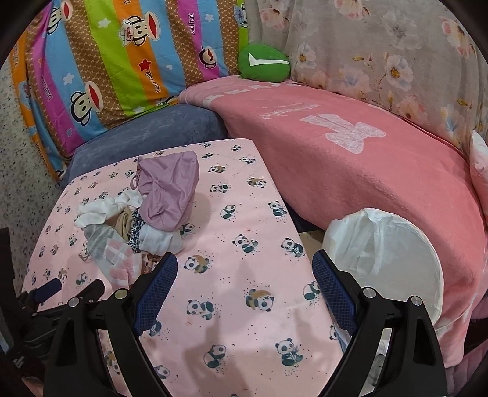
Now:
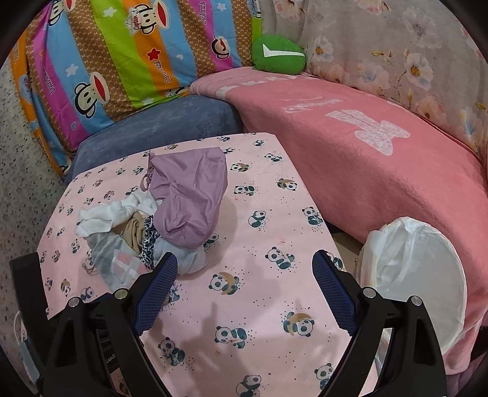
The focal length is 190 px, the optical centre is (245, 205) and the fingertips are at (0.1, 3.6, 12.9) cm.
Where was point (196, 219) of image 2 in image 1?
[172, 208]
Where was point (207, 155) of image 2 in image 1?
[183, 157]
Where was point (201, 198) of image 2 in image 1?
[176, 191]
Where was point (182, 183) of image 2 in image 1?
[162, 179]
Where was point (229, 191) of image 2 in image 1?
[206, 189]
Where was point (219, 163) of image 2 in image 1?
[191, 163]
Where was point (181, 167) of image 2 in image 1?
[162, 167]
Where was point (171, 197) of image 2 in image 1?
[153, 191]
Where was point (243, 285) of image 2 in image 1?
[212, 265]
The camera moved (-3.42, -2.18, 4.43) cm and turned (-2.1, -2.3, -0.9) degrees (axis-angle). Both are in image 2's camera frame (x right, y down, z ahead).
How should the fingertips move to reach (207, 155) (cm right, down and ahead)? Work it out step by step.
Match in image 1: (183, 157)
Lens distortion: too large to triangulate
Depth by eye: about 21.9 cm
Right of the camera: about -4.5 cm
Down from the camera: about -6.0 cm
From the fingertips = (right, down, depth) - fingertips = (-4.5, -6.0, 21.9) - (0.1, 3.6, 12.9) = (-4.6, -9.6, 9.0) cm
If I closed now, would that point be between the fingertips? no
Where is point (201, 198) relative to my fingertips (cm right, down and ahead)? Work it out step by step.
Match in image 1: (176, 191)
Lens distortion: too large to triangulate
Depth by eye: about 19.6 cm
Right of the camera = (x - centre x) * depth / focal length = (201 - 245) * 19.6 / 190 = -4.5 cm
Down from the camera = (y - centre y) * depth / focal length = (198 - 205) * 19.6 / 190 = -0.7 cm
From the fingertips = (right, down, depth) - fingertips = (-4.5, -0.7, 19.6) - (0.1, 3.6, 12.9) = (-4.6, -4.3, 6.7) cm
If I closed now, would that point be between the fingertips? no
